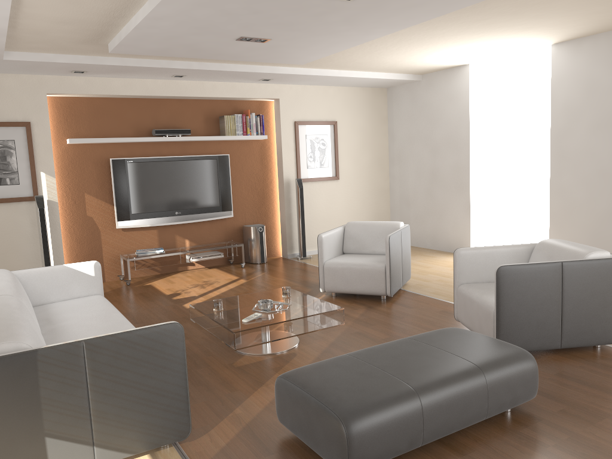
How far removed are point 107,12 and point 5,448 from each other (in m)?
3.12

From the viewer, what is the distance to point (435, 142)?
7728 mm

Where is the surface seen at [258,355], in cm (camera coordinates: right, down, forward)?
(-35, 93, 392)

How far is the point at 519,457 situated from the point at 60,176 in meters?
5.83

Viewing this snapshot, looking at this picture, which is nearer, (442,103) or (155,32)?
(155,32)

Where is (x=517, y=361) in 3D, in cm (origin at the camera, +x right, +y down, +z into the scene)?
(111, 70, 279)

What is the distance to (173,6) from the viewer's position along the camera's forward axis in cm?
368

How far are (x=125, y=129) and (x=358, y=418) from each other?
5.52m

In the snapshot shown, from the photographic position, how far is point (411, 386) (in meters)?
2.48

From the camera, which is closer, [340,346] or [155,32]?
[340,346]

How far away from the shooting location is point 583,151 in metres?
5.83

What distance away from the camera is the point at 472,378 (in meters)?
2.62

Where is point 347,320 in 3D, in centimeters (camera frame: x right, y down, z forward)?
(37, 80, 466)

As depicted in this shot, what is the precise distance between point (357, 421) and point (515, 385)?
3.28 feet

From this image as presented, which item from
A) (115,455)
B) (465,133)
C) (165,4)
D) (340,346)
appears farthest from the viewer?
(465,133)

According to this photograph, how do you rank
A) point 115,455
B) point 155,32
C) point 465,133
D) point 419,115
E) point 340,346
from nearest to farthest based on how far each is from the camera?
point 115,455 → point 340,346 → point 155,32 → point 465,133 → point 419,115

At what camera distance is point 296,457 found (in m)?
2.54

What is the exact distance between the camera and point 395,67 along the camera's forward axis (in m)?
7.04

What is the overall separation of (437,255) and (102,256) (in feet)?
14.8

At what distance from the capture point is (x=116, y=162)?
261 inches

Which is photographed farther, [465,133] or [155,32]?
[465,133]

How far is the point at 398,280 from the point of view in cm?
542

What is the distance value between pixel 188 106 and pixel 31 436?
548 centimetres
